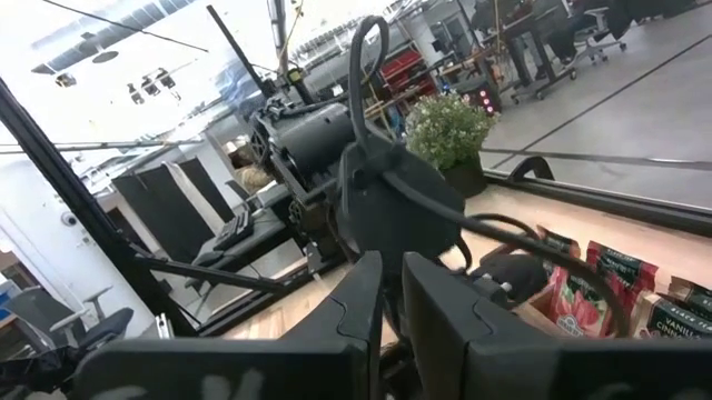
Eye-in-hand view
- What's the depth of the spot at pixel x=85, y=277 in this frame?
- About 3.44 m
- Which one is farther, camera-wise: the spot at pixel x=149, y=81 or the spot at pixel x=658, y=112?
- The spot at pixel x=149, y=81
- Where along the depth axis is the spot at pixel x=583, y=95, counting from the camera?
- About 3.56 m
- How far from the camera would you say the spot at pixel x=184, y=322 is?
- About 0.76 m
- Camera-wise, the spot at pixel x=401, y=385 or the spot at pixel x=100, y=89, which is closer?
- The spot at pixel x=401, y=385
